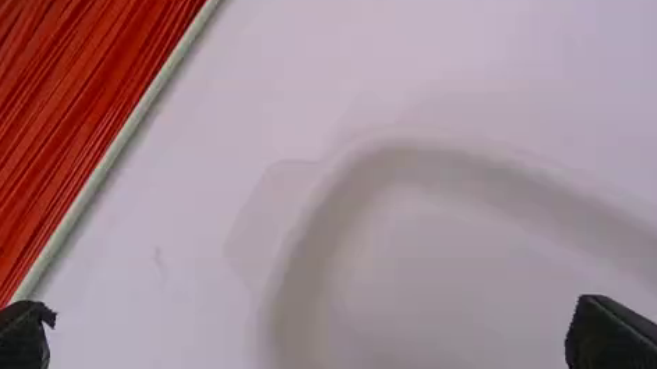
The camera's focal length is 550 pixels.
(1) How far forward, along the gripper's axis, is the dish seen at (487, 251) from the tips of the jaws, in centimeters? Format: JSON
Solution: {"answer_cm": 14.0}
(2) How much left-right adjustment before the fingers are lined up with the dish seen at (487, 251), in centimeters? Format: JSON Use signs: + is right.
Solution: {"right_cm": 8.5}
